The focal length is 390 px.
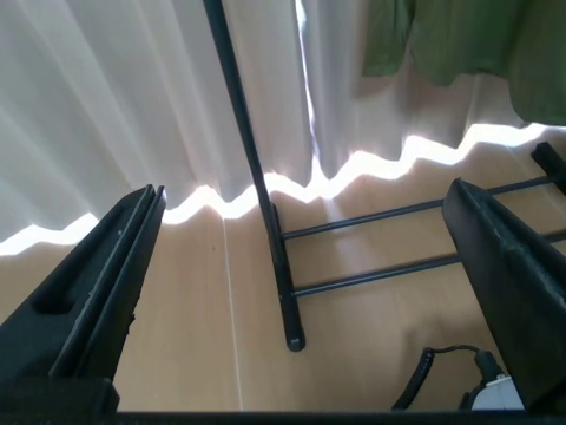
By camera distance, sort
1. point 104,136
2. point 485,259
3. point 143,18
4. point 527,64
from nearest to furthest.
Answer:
point 485,259
point 527,64
point 143,18
point 104,136

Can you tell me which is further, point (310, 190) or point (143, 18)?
point (310, 190)

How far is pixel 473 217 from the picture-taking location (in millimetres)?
157

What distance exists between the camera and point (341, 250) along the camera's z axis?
0.960m

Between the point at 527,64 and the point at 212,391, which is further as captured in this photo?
the point at 212,391

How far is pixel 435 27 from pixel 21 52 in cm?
74.6

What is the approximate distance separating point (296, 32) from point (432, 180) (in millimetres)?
551

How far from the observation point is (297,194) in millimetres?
1084

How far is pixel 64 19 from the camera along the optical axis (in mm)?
654

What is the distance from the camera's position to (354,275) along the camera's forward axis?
915 millimetres

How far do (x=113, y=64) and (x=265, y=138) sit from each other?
1.299 ft

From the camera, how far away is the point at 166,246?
103.6 cm

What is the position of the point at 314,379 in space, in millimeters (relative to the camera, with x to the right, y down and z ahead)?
(63, 343, 785)

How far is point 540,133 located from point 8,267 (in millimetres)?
1537

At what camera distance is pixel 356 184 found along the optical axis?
1.077 m

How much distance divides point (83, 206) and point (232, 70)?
2.347 feet

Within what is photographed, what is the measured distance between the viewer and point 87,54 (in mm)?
707

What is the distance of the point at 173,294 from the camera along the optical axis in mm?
943

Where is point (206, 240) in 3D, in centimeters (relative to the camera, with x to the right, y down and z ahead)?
(-20.6, 7.4, 102.5)

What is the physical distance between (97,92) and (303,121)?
17.94 inches

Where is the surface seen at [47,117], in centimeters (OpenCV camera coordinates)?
(-50.7, -20.5, 80.4)

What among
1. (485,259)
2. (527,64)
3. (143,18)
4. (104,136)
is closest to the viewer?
(485,259)

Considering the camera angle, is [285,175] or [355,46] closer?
[355,46]
